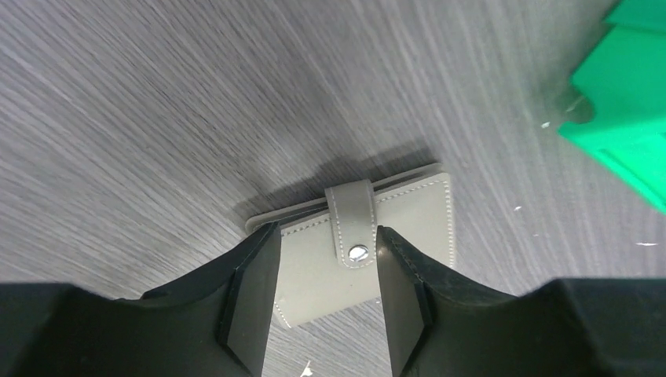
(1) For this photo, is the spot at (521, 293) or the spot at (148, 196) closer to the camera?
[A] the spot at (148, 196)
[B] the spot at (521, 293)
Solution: A
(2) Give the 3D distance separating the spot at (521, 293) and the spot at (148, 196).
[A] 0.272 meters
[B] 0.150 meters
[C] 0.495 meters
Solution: A
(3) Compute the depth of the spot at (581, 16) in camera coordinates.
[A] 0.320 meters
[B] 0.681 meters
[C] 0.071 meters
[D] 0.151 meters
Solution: D
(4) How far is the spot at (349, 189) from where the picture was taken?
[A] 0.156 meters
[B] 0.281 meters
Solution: A
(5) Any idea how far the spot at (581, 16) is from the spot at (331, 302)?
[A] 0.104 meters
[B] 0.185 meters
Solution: B
